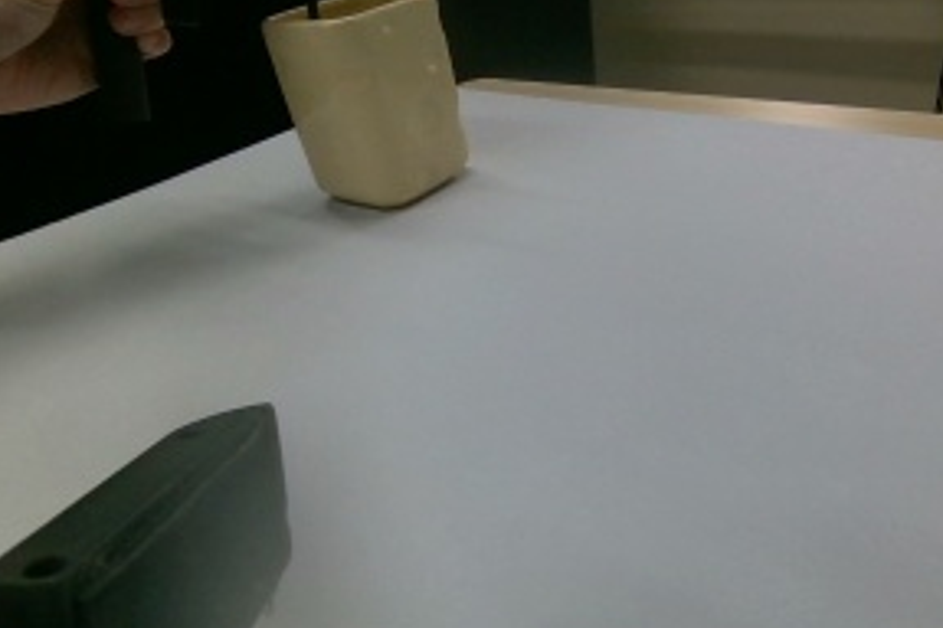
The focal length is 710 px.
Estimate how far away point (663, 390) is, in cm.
26.0
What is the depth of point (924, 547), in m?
0.189
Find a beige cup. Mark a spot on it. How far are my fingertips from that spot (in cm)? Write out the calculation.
Where the fingertips would meet: at (617, 422), depth: about 11.2 cm
Beige cup: at (361, 63), depth: about 38.4 cm
Forward = object depth - fingertip depth = 38.4 - 11.2 = 27.2 cm
Right of the fingertips: about -11.7 cm
Down from the fingertips: about -17.9 cm
Straight-line distance = sqrt(forward^2 + right^2 + down^2) = sqrt(27.2^2 + (-11.7)^2 + (-17.9)^2) = 34.6 cm
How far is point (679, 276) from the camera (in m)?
0.324
